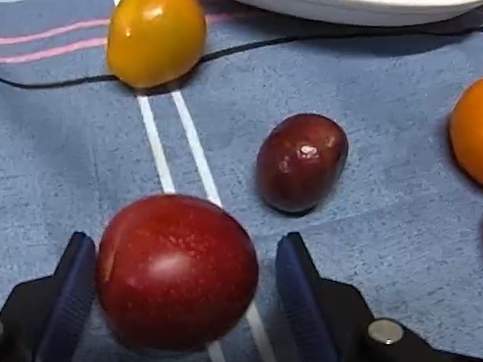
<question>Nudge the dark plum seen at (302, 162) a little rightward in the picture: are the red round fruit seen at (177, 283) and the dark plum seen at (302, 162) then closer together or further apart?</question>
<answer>further apart</answer>
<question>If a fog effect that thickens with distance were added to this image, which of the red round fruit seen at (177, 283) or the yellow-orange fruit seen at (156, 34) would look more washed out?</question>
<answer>the yellow-orange fruit</answer>
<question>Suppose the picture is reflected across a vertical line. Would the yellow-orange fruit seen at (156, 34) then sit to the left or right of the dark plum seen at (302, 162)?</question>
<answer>right</answer>
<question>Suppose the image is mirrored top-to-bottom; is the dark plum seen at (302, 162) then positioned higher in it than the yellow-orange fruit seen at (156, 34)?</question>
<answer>yes</answer>
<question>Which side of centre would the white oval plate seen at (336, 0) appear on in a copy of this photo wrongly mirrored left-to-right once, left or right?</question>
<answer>left</answer>
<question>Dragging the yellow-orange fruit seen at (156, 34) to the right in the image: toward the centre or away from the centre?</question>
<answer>toward the centre</answer>
